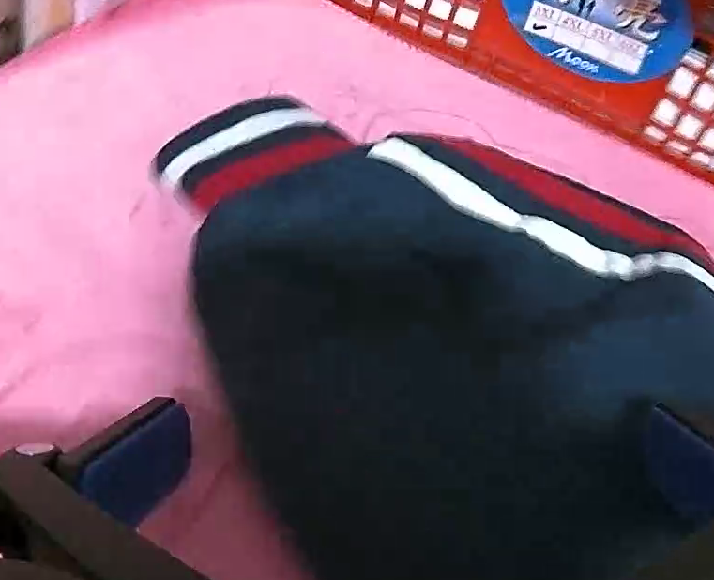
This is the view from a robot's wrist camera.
depth excess of pixel <426, 434> over pixel <234, 556>: 0.021 m.
viewer distance to pixel <65, 577>: 0.064 m.
farther item, pixel <178, 160> vs pixel <89, 289>: Pixel <178, 160>.
farther from viewpoint pixel <543, 1> vs pixel <398, 568>: Pixel <543, 1>.
